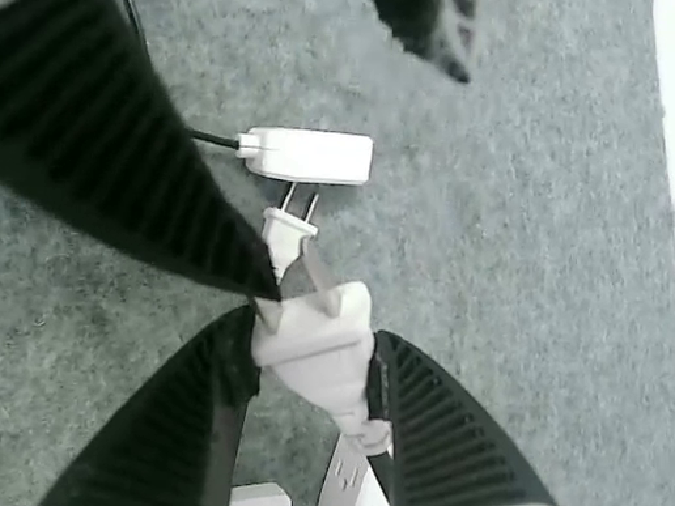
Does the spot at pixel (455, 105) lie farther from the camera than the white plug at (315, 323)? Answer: yes
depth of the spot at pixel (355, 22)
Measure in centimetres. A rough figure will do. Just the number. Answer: 29
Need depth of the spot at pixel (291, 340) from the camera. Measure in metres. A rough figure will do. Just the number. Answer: 0.11
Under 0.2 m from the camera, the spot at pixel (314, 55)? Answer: no
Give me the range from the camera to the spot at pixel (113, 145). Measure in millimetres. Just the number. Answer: 62
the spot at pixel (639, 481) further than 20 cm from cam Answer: yes
